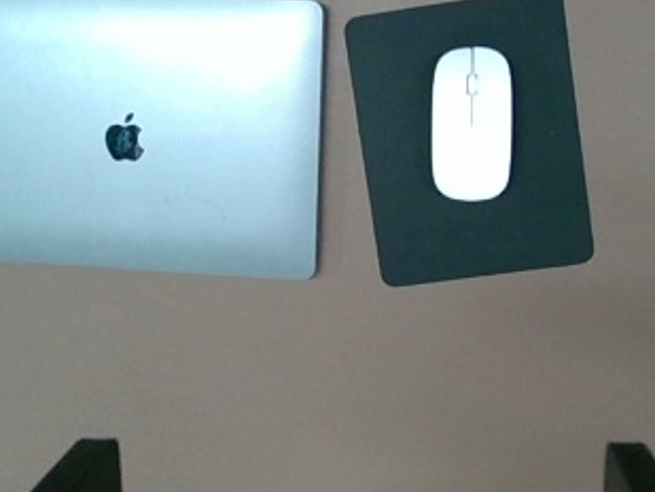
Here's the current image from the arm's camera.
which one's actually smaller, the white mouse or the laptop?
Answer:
the white mouse
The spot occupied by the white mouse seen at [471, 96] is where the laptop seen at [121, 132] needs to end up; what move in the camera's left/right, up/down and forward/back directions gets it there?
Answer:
right by 26.5 cm; up by 2.5 cm; back by 2.8 cm
